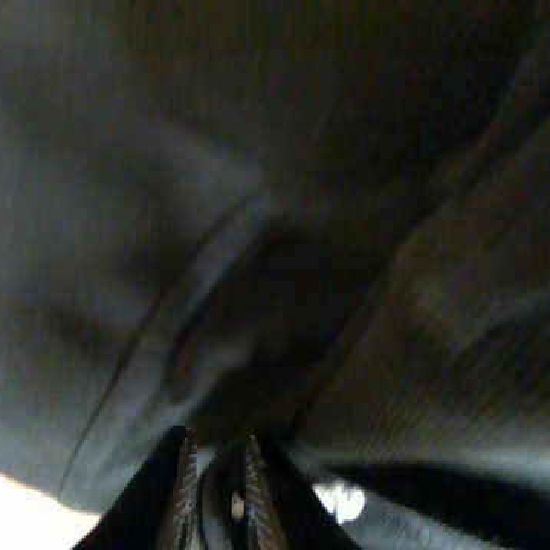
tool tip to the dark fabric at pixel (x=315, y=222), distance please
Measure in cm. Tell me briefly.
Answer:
That's about 4.8 centimetres.
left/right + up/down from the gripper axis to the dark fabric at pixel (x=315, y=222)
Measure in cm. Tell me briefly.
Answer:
Shift 1.8 centimetres right and 4.0 centimetres up.
